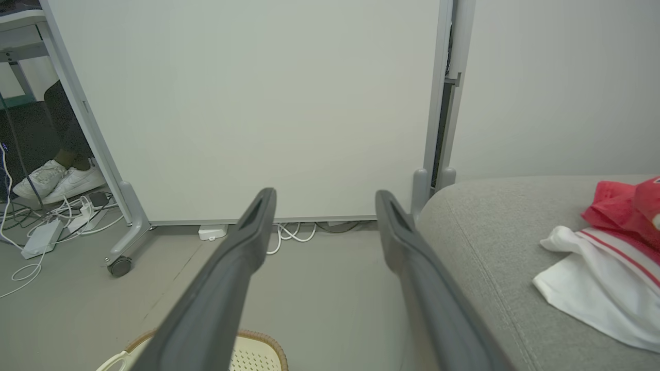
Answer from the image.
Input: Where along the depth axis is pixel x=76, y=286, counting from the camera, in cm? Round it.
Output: 74 cm or so.
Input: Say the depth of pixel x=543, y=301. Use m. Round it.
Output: Roughly 0.23 m from the viewpoint.
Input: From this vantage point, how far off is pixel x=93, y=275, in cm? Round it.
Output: It's 78 cm away.
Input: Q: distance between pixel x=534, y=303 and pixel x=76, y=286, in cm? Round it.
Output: They're about 112 cm apart.
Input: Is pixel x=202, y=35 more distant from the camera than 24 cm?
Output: Yes.
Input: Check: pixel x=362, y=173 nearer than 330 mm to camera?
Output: No.
